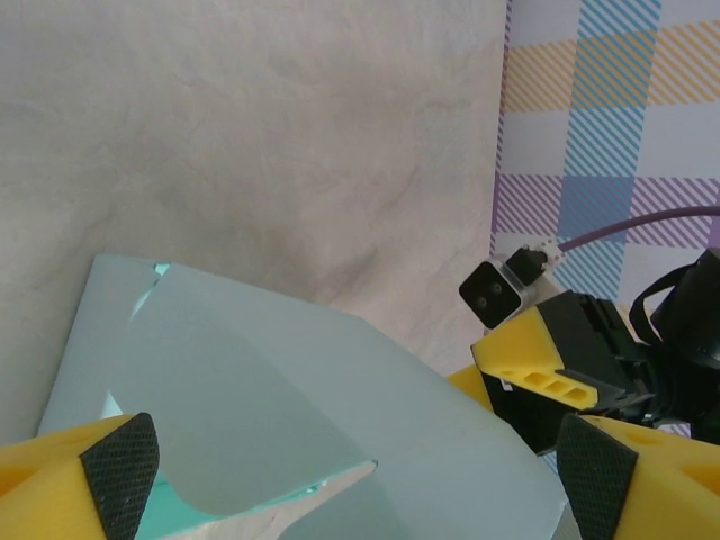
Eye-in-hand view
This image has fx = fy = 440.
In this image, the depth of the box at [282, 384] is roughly 0.126 m.
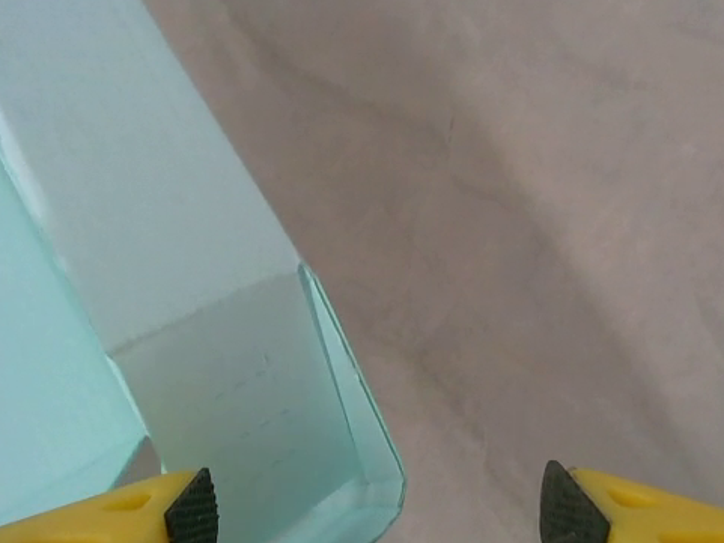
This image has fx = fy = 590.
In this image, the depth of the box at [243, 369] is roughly 0.107 m.
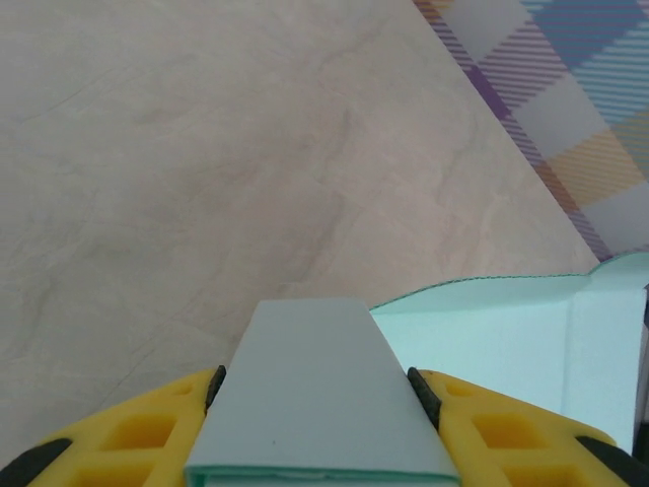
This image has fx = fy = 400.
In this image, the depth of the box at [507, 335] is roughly 0.171 m.
